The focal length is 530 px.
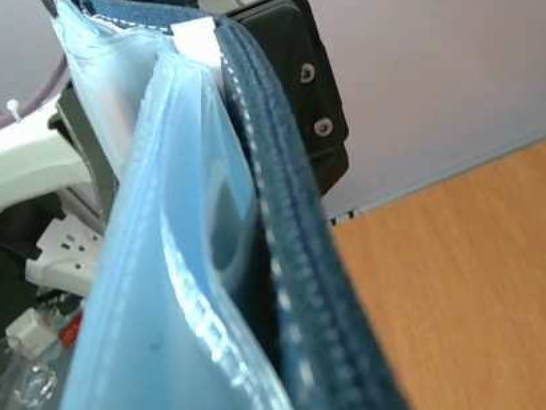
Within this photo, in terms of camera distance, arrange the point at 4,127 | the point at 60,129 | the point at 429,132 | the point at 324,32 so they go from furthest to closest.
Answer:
the point at 429,132, the point at 324,32, the point at 4,127, the point at 60,129

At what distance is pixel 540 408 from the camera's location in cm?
46.9

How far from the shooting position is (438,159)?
0.790 m

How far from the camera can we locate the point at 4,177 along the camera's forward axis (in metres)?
0.397

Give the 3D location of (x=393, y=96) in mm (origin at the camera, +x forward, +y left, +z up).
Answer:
(724, -166, 149)

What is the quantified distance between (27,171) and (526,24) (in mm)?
608

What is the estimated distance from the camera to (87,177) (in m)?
0.360

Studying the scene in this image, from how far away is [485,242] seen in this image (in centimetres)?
62.7

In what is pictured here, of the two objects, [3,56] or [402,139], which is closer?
[3,56]

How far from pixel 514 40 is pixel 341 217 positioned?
0.336 metres

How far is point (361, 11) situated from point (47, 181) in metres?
0.438

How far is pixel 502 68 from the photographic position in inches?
27.50

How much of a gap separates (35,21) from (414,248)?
1.803 ft

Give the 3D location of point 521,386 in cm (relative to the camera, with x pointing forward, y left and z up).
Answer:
(49.0, -24.0, -17.6)

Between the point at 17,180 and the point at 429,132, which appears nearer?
the point at 17,180

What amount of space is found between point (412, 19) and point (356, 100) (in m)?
0.127

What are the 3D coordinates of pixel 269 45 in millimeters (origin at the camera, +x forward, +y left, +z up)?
(177, 1, 53)

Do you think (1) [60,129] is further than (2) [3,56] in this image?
No

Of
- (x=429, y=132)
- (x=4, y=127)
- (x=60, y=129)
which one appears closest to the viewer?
(x=60, y=129)

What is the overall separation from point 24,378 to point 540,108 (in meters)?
0.888

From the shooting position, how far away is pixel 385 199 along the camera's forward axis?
78.3cm

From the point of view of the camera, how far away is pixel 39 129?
34.9cm

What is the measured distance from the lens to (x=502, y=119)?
0.747 m
